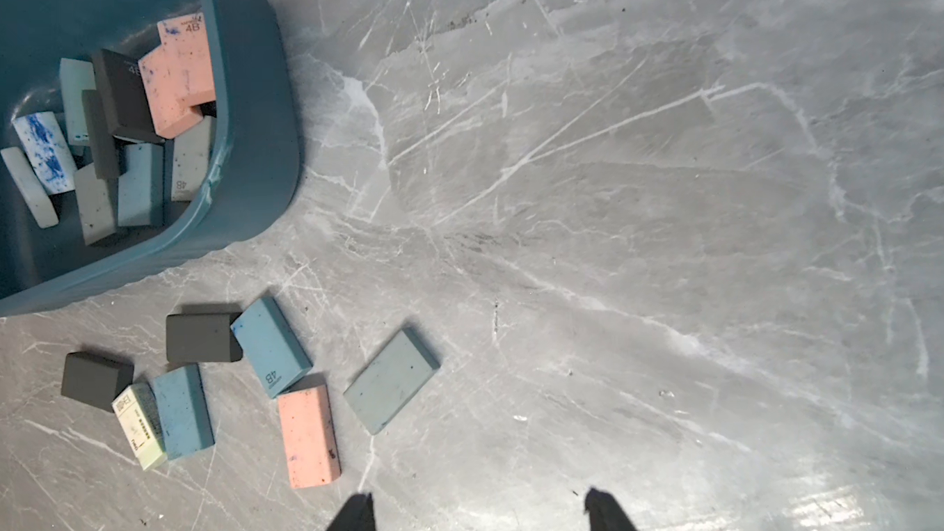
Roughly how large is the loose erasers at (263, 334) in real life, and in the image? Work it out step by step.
Real size ≈ 4.6 cm
Endpoints: (247, 307), (293, 385)
Size in pixels = √((293 − 247)² + (385 − 307)²) = 91 px
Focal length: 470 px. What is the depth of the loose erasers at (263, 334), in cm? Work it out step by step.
Depth = focal length × real size / size in pixels = 470 × 4.6 / 91 = 23.8 cm
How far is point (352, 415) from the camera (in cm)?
24.1
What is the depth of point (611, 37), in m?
0.212
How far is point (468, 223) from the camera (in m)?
0.227
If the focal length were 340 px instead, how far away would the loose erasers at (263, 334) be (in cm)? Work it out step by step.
Depth = focal length × real size / size in pixels = 340 × 4.6 / 91 = 17.2 cm
